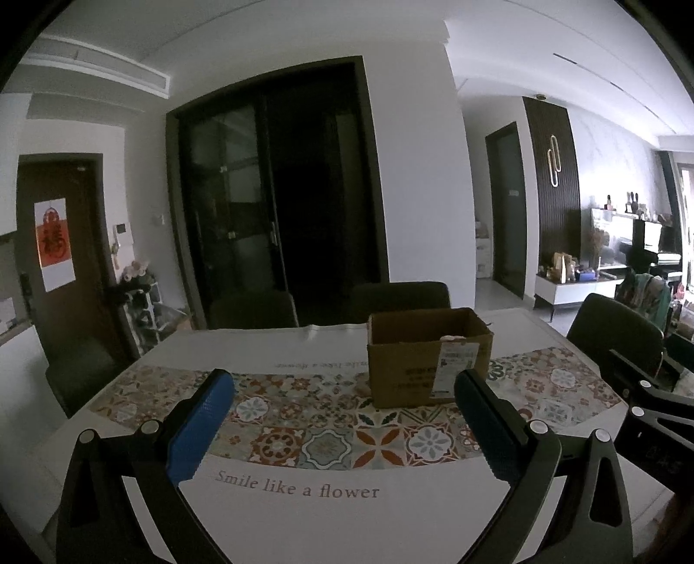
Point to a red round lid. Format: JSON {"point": null}
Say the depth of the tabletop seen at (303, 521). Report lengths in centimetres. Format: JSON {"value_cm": 27.5}
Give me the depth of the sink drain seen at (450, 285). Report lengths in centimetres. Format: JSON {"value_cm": null}
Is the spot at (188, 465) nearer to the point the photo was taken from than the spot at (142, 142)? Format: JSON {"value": true}
